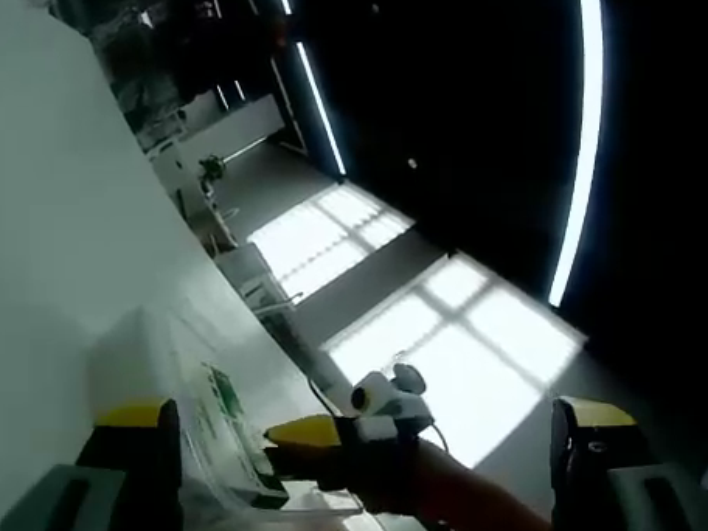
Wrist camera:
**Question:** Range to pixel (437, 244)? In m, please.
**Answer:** 3.776 meters from the camera.

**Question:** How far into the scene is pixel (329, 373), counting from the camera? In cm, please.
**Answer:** Depth: 295.0 centimeters.

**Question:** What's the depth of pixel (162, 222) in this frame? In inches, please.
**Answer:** Around 23.7 inches.

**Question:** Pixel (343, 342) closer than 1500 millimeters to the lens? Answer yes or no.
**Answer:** No

